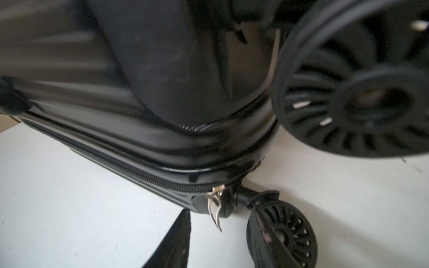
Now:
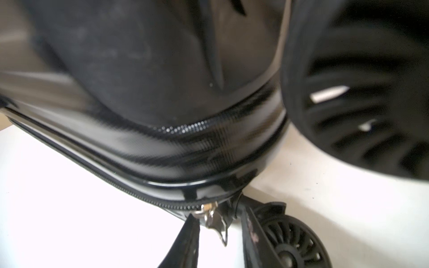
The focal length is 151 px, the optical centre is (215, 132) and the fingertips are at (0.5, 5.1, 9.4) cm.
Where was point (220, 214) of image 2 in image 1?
[224, 200]
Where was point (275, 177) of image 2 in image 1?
[270, 171]
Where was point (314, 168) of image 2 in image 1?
[303, 163]
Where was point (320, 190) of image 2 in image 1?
[309, 182]
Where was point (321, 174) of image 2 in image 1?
[310, 168]
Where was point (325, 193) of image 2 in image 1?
[313, 185]
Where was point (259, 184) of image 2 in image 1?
[256, 177]
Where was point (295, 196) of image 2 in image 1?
[288, 187]
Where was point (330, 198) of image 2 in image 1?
[317, 189]
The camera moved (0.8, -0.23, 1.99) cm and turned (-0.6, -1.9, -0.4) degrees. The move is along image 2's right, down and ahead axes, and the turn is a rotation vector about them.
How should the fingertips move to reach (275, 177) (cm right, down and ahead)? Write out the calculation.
Match in image 1: (270, 171)
Lens distortion: small
Corrected for the turn = (270, 171) rotated by (0.6, 1.9, 0.4) degrees = (275, 170)
Shift in y = 170 - 177 = -7 px, too small to triangulate
Depth ~ 18.4 cm
Right of the camera ~ 7.4 cm
Down from the camera ~ 5.1 cm
From the fingertips = (right, down, depth) - fingertips = (7.4, 5.1, 18.4) - (0.5, 5.1, 9.4) = (6.9, 0.0, 9.0) cm
If I closed now, would that point be between the fingertips? no
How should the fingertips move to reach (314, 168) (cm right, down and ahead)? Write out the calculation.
Match in image 1: (303, 163)
Lens distortion: small
Corrected for the turn = (303, 163) rotated by (0.6, 1.9, 0.4) degrees = (309, 163)
Shift in x = 309 - 314 = -5 px, too small to triangulate
Depth ~ 18.4 cm
Right of the camera ~ 12.1 cm
Down from the camera ~ 4.1 cm
From the fingertips = (right, down, depth) - fingertips = (12.1, 4.1, 18.4) - (0.5, 5.1, 9.4) = (11.6, -1.0, 9.0) cm
If I closed now, would that point be between the fingertips? no
